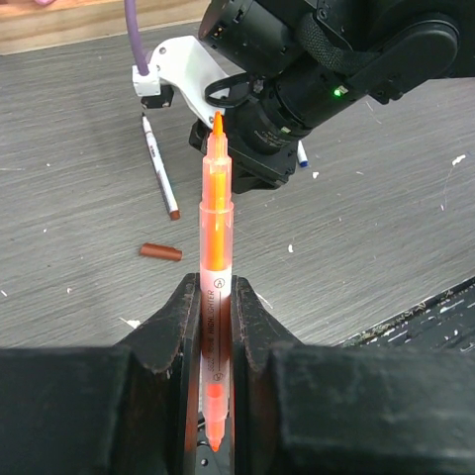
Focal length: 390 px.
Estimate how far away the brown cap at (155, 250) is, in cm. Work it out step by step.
Real size ~ 4.3 cm
Opposite edges: (140, 248), (182, 255)
Apparent size = sqrt((182 - 140)**2 + (255 - 248)**2) = 43 px
Depth = focal length * real size / apparent size = 390 * 4.3 / 43 = 39.0 cm
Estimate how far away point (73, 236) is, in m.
0.387
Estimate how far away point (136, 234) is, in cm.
40.2
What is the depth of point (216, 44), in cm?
24.2
